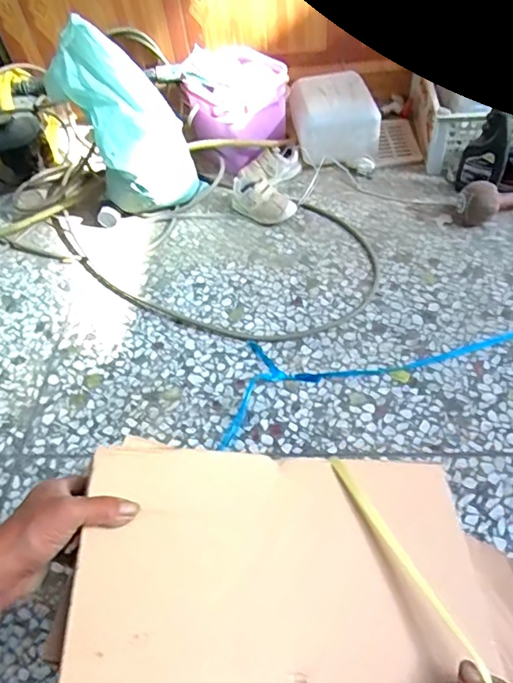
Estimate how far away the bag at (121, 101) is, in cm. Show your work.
Opposite edges: (70, 13), (183, 203)
True size ~ 44.9 cm
Size in pixels = sqrt((183 - 70)**2 + (203 - 13)**2) = 221 px
Focal length ~ 520 px
Depth = focal length * true size / size in pixels = 520 * 44.9 / 221 = 105.6 cm
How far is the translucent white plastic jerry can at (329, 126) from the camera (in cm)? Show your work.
Opposite edges: (351, 70), (351, 167)
True size ~ 22.5 cm
Size in pixels = 167 - 70 = 97 px
Depth = focal length * true size / size in pixels = 520 * 22.5 / 97 = 120.6 cm
